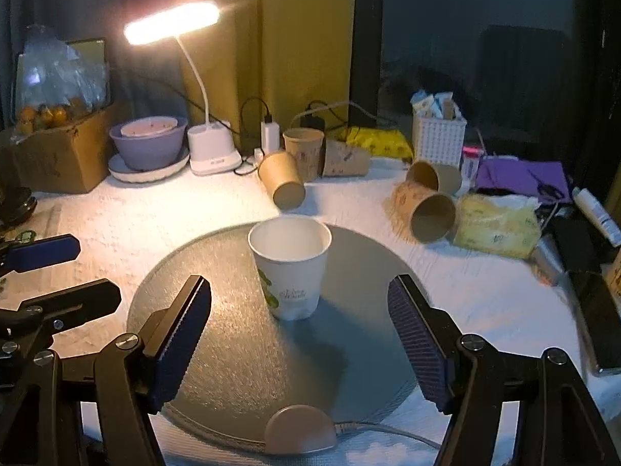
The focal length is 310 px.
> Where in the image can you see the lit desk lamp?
x=171, y=23
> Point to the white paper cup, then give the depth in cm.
x=290, y=272, 25.0 cm
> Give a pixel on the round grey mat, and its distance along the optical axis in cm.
x=212, y=351, 25.1 cm
